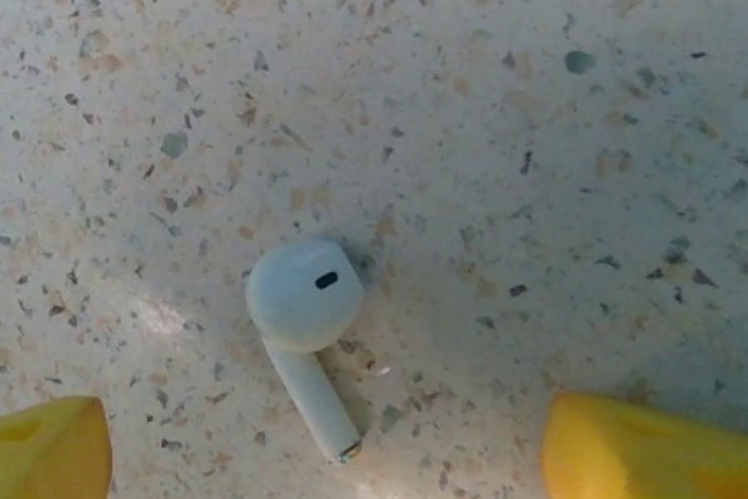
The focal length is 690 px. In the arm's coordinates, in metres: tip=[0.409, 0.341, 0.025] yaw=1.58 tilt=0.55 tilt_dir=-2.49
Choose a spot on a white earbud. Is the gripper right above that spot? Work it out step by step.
White earbud: at (306, 318)
Spot straight below the gripper: (345, 410)
Error right in the image ~ -0.004 m
Error up in the image ~ 0.015 m
Image right, in the arm's axes = (cos(yaw), sin(yaw)) = (cos(1.58), sin(1.58)) = (-0.009, 1.000)
Image up, in the arm's axes = (-sin(yaw), cos(yaw)) = (-1.000, -0.009)
Move = error right * image right + error up * image up = -0.004 * (-0.009, 1.000) + 0.015 * (-1.000, -0.009) = (-0.015, -0.004) m
Target = tip + move = (0.409, 0.341) + (-0.015, -0.004) = (0.394, 0.337) m
Length of the move = sqrt((-0.015)**2 + (-0.004)**2) = 0.016 m
Lined up (within 0.02 m)? 0.016 < 0.02, so yes
